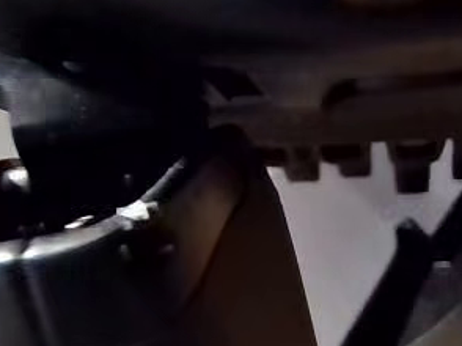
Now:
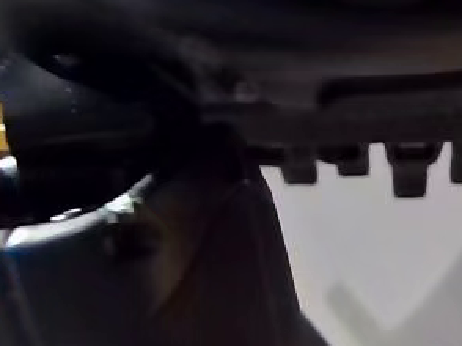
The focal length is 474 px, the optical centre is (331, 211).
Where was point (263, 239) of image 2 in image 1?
on the gripper
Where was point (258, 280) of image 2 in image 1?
on the gripper
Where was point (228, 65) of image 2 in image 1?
on the gripper
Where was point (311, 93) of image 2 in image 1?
on the gripper
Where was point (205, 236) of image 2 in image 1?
on the gripper
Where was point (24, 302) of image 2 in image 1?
on the gripper
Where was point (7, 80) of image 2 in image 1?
on the gripper
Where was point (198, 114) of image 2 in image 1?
on the gripper
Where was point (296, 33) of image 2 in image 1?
on the gripper
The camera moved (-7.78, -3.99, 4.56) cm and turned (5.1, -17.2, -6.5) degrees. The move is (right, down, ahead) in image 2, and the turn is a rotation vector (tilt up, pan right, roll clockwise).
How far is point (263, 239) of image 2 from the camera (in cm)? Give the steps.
In image 1: it moves with the camera, so can't triangulate
Depth by eye ≈ 7.0 cm
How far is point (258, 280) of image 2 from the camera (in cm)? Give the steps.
In image 1: it moves with the camera, so can't triangulate
Depth by eye ≈ 6.8 cm
